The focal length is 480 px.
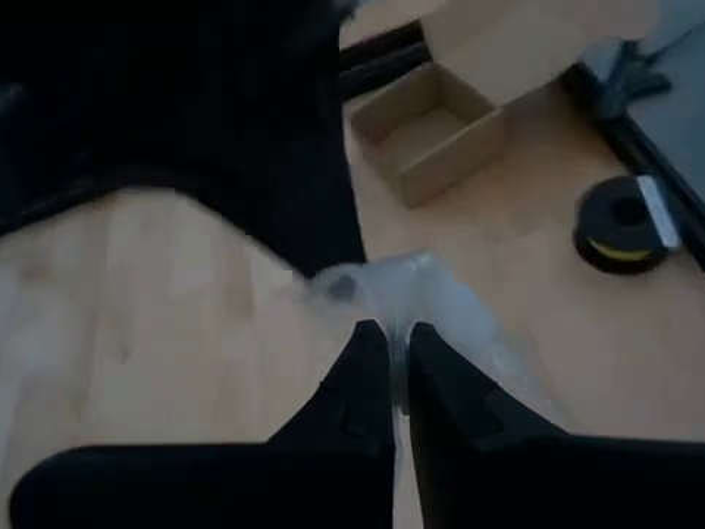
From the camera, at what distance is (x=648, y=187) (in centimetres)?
34.5

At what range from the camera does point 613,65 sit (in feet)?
1.34

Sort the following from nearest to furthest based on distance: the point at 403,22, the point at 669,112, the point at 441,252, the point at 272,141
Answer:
1. the point at 272,141
2. the point at 441,252
3. the point at 403,22
4. the point at 669,112

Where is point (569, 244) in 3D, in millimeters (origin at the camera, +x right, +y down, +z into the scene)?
(170, -16, 379)

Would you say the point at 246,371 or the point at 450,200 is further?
the point at 450,200

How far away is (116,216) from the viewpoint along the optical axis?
0.56 metres

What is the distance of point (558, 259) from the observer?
37.4 cm

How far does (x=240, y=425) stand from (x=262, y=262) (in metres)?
0.15

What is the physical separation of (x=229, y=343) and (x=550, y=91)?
389mm

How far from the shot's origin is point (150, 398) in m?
0.41

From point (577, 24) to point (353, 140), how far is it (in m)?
0.23

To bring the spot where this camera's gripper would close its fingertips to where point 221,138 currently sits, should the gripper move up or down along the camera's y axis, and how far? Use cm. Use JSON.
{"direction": "up", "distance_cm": 5.0}

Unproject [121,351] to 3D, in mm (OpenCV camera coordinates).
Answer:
(-221, 84, 448)

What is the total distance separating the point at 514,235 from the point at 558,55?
15.0 cm

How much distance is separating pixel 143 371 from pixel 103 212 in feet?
0.79

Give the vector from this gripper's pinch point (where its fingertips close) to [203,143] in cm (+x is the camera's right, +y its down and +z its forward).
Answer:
(-4.5, -4.9, 0.9)

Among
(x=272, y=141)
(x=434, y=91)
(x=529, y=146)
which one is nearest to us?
(x=272, y=141)

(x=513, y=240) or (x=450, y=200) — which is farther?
(x=450, y=200)

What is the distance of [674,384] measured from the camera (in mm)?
306

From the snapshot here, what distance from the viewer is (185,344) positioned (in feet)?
1.41

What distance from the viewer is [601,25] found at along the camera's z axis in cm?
38.7

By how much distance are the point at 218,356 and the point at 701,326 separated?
1.196ft

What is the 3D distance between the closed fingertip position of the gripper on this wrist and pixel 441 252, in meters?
0.31

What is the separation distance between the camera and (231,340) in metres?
0.42

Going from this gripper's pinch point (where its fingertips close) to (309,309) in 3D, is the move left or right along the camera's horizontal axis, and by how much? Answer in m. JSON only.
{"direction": "left", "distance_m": 0.046}

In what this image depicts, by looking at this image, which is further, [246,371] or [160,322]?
[160,322]

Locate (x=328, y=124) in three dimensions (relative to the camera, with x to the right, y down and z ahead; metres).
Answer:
(-0.007, -0.039, 0.132)
